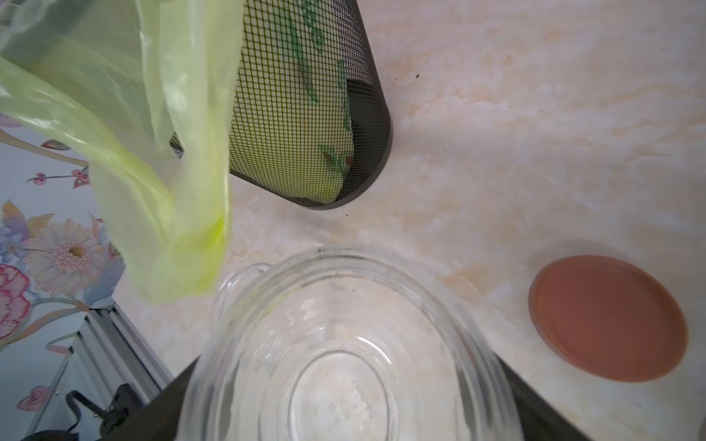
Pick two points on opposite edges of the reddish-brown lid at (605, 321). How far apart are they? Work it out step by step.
True span ≈ 8.1 cm
Edges: (585, 370), (631, 264)
Span in pixels = √((631 − 585)² + (370 − 264)²) = 116 px
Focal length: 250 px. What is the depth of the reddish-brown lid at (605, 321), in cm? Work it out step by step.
Distance = focal length × true span ÷ span in pixels = 250 × 8.1 ÷ 116 = 17.5 cm
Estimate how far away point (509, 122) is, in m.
0.269
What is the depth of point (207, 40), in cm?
7.1
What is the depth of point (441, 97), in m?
0.312
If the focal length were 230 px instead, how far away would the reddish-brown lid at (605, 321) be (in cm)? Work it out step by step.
Distance = focal length × true span ÷ span in pixels = 230 × 8.1 ÷ 116 = 16.1 cm
